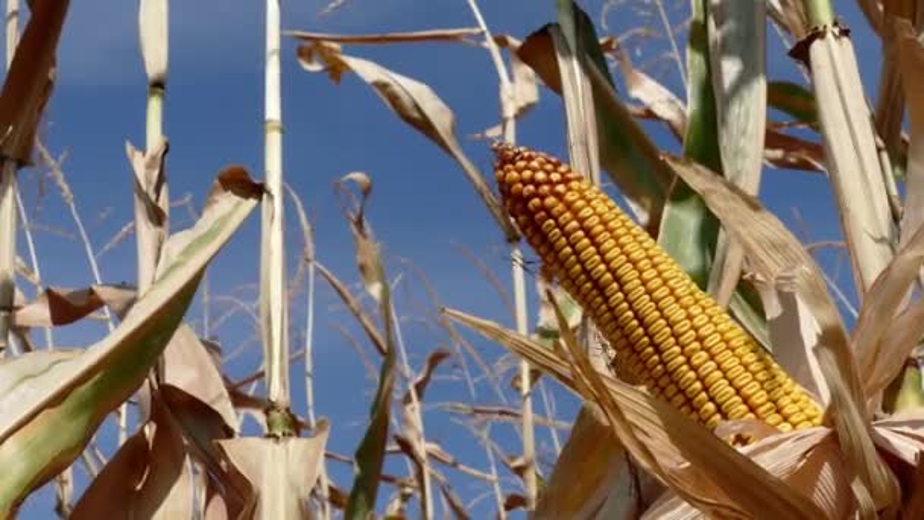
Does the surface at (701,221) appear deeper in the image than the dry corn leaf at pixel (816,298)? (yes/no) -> Yes
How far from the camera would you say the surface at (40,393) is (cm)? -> 95.5 centimetres from the camera.
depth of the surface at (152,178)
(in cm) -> 114.1 centimetres.
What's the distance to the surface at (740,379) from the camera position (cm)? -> It's 85.1 centimetres away.
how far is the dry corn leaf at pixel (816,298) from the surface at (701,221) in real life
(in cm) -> Just about 22.7 centimetres.
